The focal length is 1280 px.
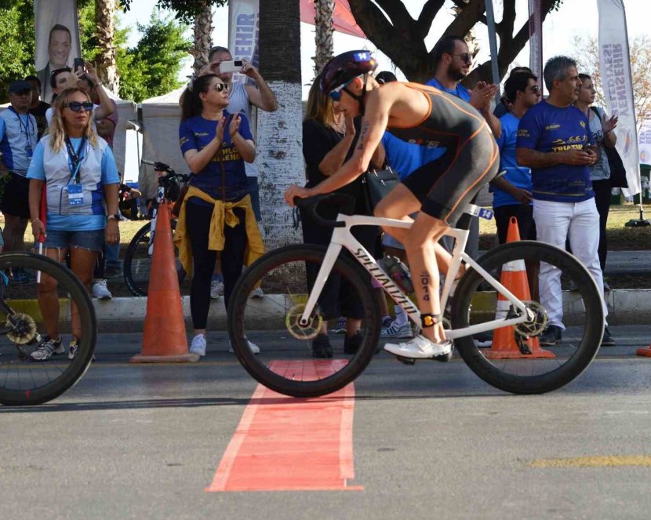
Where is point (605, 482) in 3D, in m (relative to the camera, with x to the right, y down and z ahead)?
(1.02, 0.81, 4.65)

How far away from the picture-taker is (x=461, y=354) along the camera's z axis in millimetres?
6463

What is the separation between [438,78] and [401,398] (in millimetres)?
2783

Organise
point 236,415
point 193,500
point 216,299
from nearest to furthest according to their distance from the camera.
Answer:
point 193,500 < point 236,415 < point 216,299

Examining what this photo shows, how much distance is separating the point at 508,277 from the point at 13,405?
103 inches

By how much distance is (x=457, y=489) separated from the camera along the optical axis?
15.1ft

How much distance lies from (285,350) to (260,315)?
1.12ft

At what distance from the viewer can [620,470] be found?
483 cm

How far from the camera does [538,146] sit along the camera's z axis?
27.6ft

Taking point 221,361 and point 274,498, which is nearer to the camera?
point 274,498

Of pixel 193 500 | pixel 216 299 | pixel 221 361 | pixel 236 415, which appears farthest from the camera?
pixel 216 299

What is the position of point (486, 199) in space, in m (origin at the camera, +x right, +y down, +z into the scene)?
(2.29, -0.86, 18.22)

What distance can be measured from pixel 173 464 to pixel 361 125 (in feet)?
6.43

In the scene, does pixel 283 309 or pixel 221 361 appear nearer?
pixel 283 309

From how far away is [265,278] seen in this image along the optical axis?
21.9 ft

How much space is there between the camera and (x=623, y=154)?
18.6 meters

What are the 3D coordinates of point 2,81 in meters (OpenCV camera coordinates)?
(-10.79, -5.95, 42.80)

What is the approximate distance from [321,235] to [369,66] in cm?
208

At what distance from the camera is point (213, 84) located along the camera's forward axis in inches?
329

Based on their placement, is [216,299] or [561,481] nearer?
[561,481]

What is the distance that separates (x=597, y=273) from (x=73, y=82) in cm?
410

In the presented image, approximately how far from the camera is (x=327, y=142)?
7950mm

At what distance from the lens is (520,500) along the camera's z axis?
4.42m
